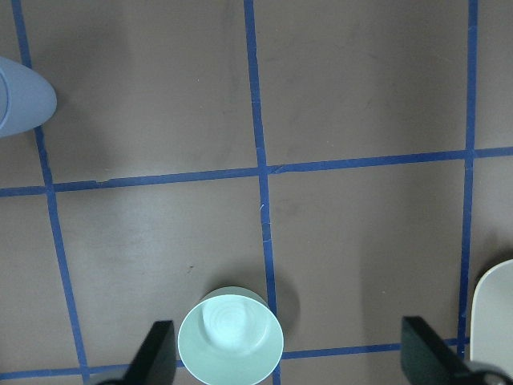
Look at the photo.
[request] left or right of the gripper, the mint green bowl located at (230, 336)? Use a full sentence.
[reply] Relative to the end effector, the mint green bowl located at (230, 336) falls on the left.
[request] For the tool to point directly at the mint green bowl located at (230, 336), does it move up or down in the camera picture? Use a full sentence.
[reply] In the gripper's camera frame, the direction toward the mint green bowl located at (230, 336) is down.
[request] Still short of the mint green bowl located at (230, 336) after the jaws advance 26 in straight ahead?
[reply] no
